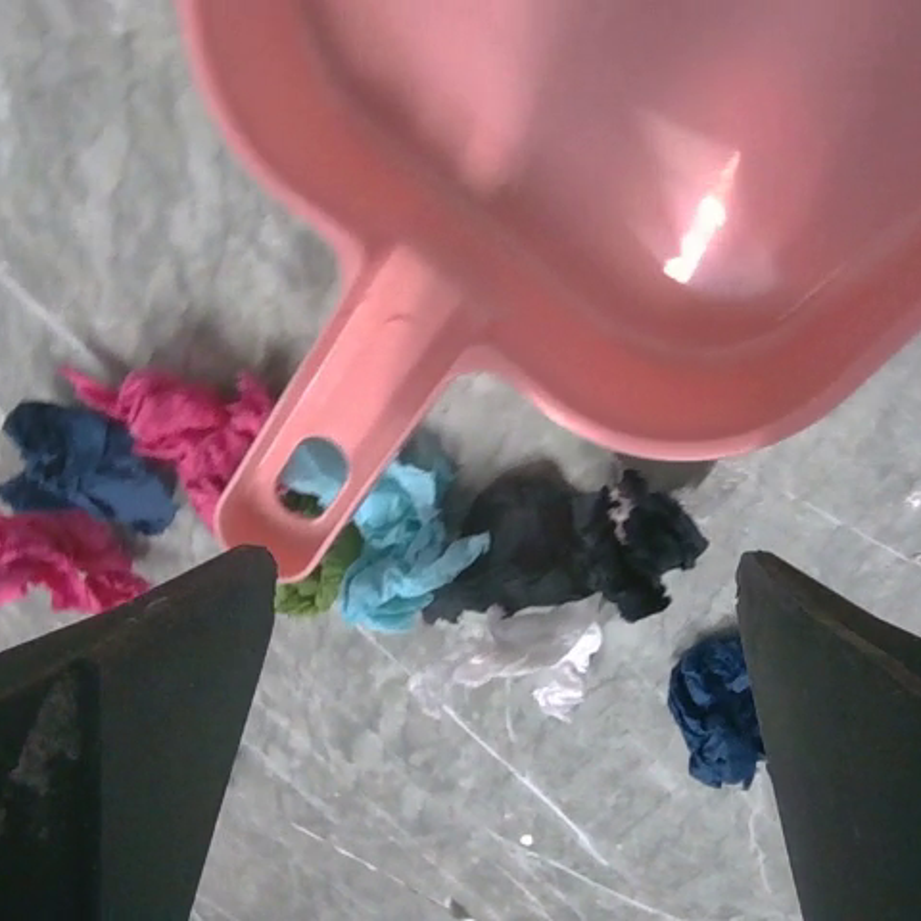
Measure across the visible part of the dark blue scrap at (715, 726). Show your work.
Real span ≈ 4.4 cm
Edges: (698, 641), (727, 784)
Span in the image = √((727 - 698)² + (784 - 641)²) = 146 px
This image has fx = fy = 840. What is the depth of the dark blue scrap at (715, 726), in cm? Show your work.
Distance from the camera = focal length · real span / span in the image = 840 · 4.4 / 146 = 25.3 cm
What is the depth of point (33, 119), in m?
0.20
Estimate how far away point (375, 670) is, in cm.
28.9
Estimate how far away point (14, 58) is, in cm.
19.0
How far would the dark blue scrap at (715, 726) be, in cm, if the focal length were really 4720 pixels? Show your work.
Distance from the camera = focal length · real span / span in the image = 4720 · 4.4 / 146 = 142.2 cm
